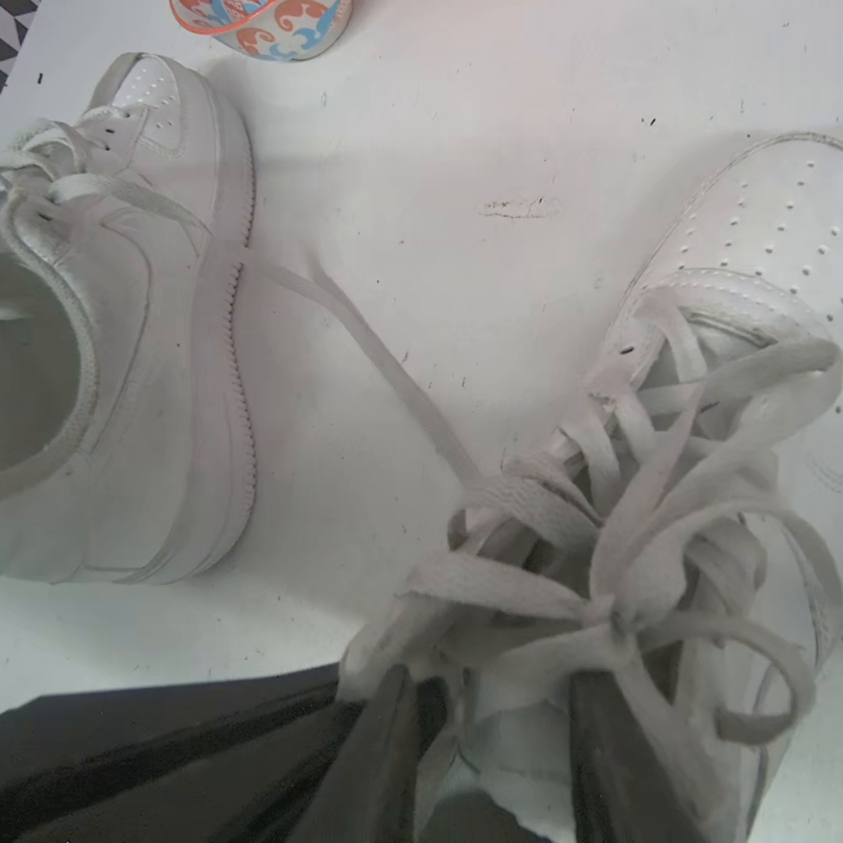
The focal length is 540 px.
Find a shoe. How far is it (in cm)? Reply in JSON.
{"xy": [70, 265], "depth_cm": 19.3}
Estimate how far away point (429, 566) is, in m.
0.098
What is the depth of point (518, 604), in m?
0.089
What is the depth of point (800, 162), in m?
0.166
